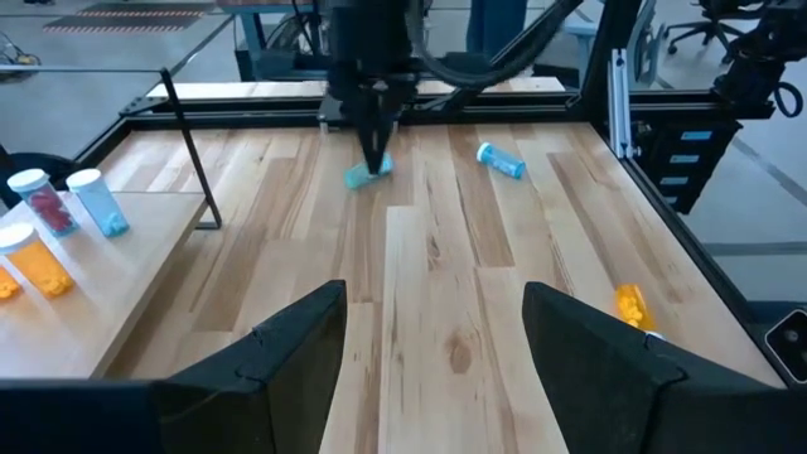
| lateral correction for the white cap @ (x=27, y=180) | Left. |
| axial distance tip to the white cap @ (x=27, y=180) | 24.7 centimetres. |
| gripper lateral delta to the orange pill bottle @ (x=23, y=247) | Left: 29.1 centimetres. |
